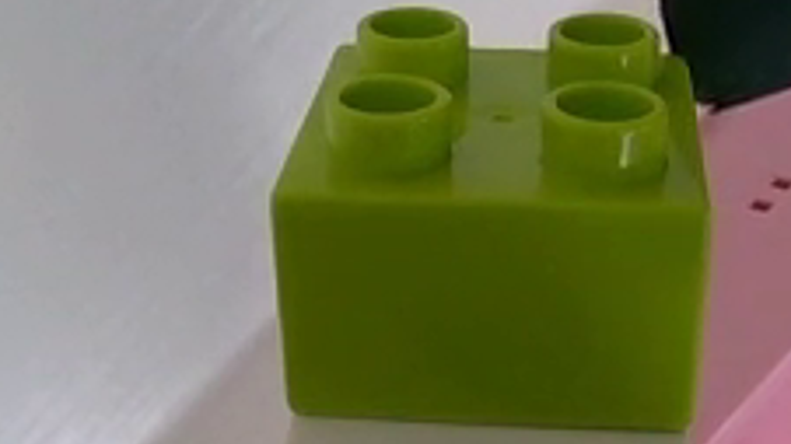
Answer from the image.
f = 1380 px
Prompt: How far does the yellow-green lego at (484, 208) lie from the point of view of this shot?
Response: The camera is 0.098 meters from the yellow-green lego at (484, 208).

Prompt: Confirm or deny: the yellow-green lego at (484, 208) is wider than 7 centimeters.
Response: No

